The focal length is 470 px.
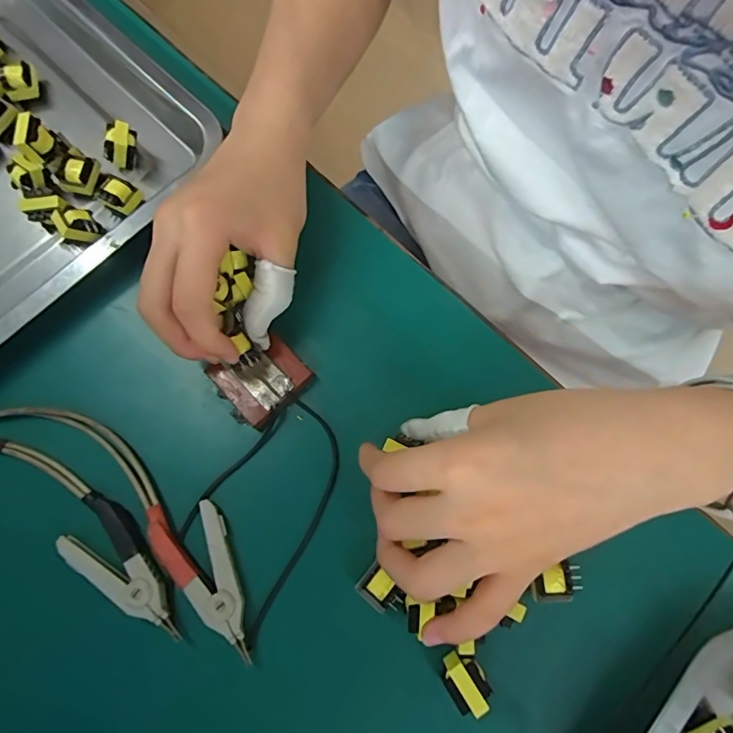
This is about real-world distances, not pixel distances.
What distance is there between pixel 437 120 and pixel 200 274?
30.4cm

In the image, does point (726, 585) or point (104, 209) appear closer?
point (726, 585)

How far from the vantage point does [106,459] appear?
0.944 feet

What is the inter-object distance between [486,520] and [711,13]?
0.229 m

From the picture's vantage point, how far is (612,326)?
0.395 metres

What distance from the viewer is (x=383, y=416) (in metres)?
0.294

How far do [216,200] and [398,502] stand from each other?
17.4 centimetres

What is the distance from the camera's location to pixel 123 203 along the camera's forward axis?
0.318 meters

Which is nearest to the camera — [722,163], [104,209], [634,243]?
[722,163]

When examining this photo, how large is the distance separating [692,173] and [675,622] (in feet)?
0.782

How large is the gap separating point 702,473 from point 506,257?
0.238m

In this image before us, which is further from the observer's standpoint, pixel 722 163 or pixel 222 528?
pixel 222 528

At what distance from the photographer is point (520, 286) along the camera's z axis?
0.389 m

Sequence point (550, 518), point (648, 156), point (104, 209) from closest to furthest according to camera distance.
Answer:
point (550, 518) → point (648, 156) → point (104, 209)

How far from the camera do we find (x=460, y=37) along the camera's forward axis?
0.296 m

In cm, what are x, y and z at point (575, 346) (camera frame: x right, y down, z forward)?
(18.2, -1.7, 41.3)

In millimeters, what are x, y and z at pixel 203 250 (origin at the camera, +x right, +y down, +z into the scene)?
(-82, -58, 237)

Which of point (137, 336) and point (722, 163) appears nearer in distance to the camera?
point (722, 163)

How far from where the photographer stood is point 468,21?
0.940 ft

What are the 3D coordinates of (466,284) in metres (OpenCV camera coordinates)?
(0.092, -0.075, 0.436)

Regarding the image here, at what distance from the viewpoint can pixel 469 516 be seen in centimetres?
20.4

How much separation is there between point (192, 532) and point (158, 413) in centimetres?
7.6

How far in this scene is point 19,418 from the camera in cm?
29.1
